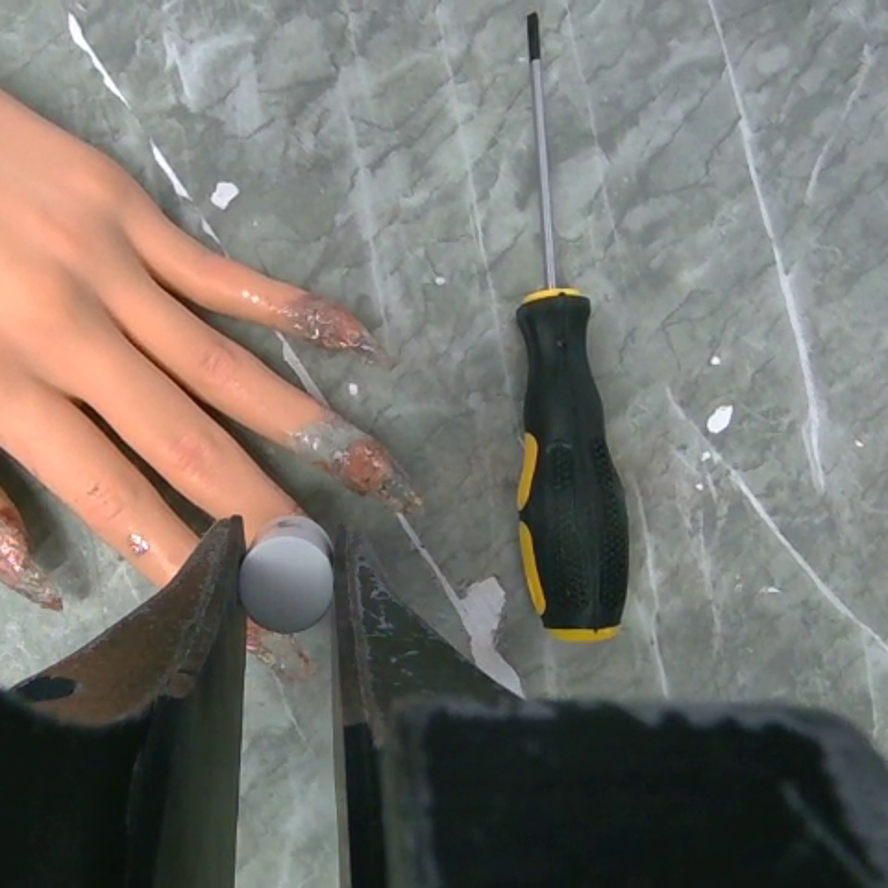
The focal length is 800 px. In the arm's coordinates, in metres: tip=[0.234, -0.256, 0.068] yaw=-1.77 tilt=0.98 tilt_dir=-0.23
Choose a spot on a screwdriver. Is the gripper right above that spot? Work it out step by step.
Screwdriver: at (570, 485)
Where the gripper would land: (298, 542)
Error right in the picture ≈ 0.064 m
Error up in the picture ≈ 0.013 m
Picture right, in the arm's axes = (cos(yaw), sin(yaw)) = (cos(-1.77), sin(-1.77)) = (-0.198, -0.980)
Picture up, in the arm's axes = (-sin(yaw), cos(yaw)) = (0.980, -0.198)
Move = error right · picture right + error up · picture up = 0.064 · (-0.198, -0.980) + 0.013 · (0.980, -0.198) = (0.000, -0.065) m
Target = tip + move = (0.234, -0.256) + (0.000, -0.065) = (0.234, -0.321) m
Length of the move = √(0.000² + (-0.065)²) = 0.065 m
Lined up (within 0.02 m)? 0.065 ≥ 0.02, so no
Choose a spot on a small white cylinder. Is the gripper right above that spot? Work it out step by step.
Small white cylinder: at (285, 568)
Where the gripper would land: (298, 542)
Error right in the picture ≈ -0.001 m
Error up in the picture ≈ -0.003 m
Picture right, in the arm's axes = (cos(yaw), sin(yaw)) = (cos(-1.77), sin(-1.77)) = (-0.198, -0.980)
Picture up, in the arm's axes = (-sin(yaw), cos(yaw)) = (0.980, -0.198)
Move = error right · picture right + error up · picture up = -0.001 · (-0.198, -0.980) + (-0.003) · (0.980, -0.198) = (-0.003, 0.002) m
Target = tip + move = (0.234, -0.256) + (-0.003, 0.002) = (0.231, -0.254) m
Length of the move = √((-0.003)² + 0.002²) = 0.004 m
Lined up (within 0.02 m)? 0.004 < 0.02, so yes
